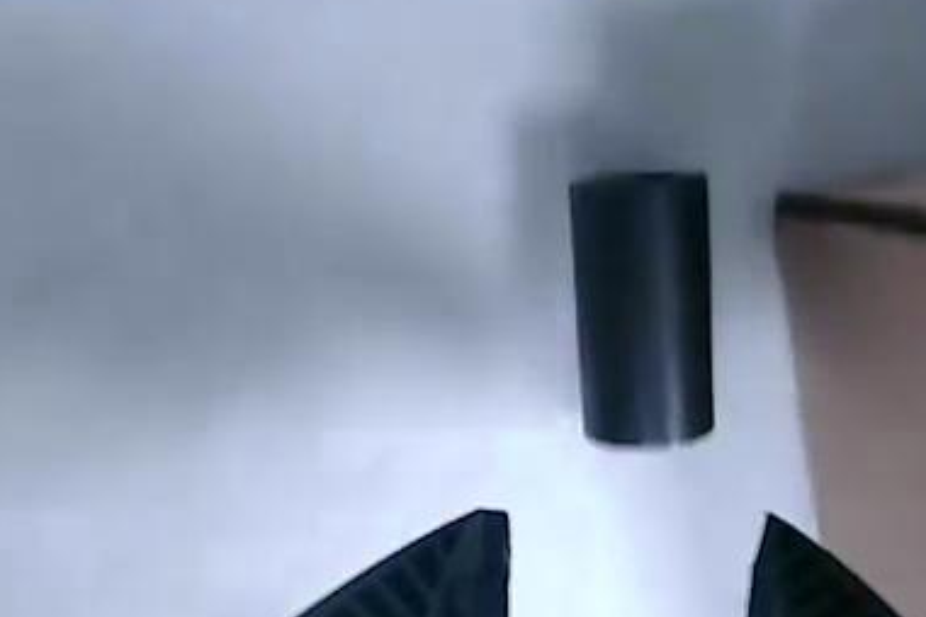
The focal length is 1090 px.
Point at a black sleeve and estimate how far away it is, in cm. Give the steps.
Pixel: (645, 302)
Opposite edges: (638, 174), (648, 446)
Size in pixels = √((648 − 638)² + (446 − 174)²) = 272 px
True size ≈ 3.4 cm
Distance = focal length × true size / size in pixels = 1090 × 3.4 / 272 = 13.6 cm
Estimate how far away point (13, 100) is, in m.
0.131
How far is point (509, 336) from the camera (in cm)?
14.9
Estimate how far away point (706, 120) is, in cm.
14.7
